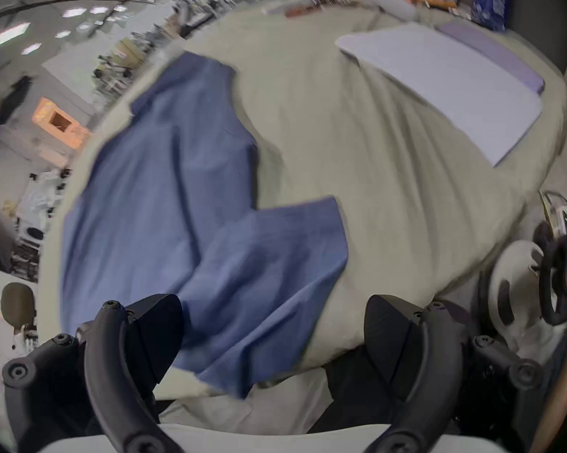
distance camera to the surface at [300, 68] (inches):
8
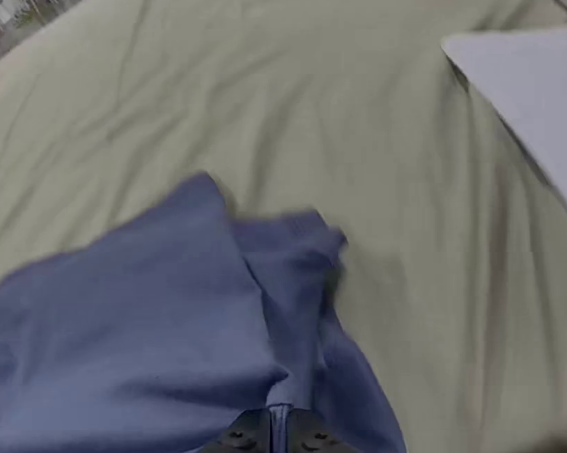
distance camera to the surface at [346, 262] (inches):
8
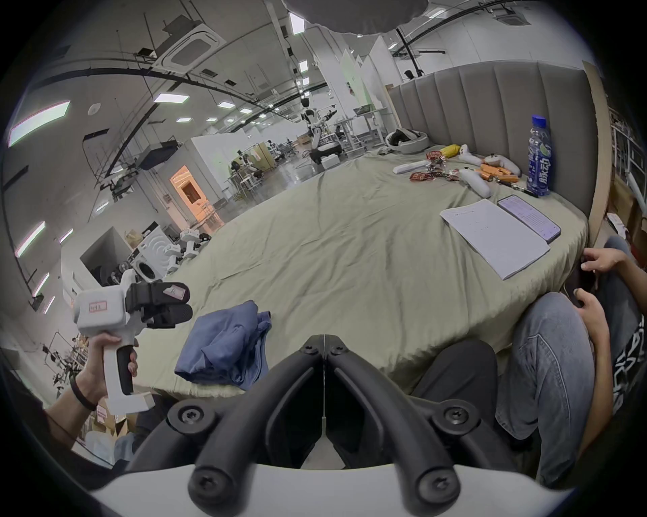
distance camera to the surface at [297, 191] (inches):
39
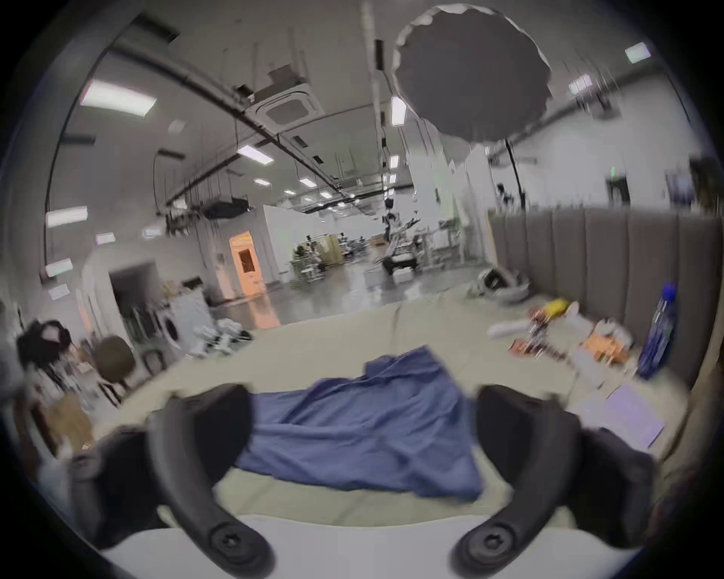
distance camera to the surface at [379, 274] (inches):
193
